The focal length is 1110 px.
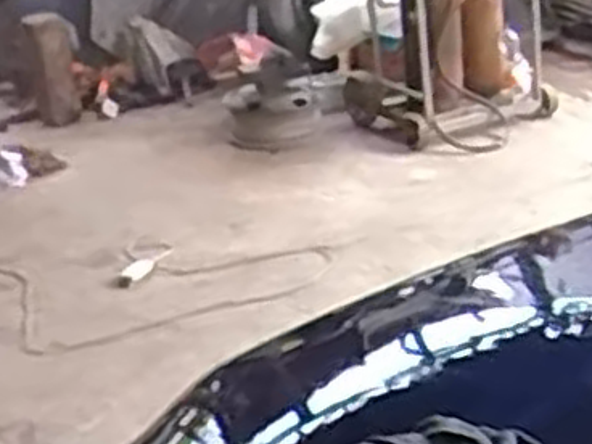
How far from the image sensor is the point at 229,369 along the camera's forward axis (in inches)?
51.89

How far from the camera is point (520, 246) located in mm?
1613

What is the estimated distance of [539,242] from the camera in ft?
5.247

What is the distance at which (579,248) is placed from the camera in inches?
61.39
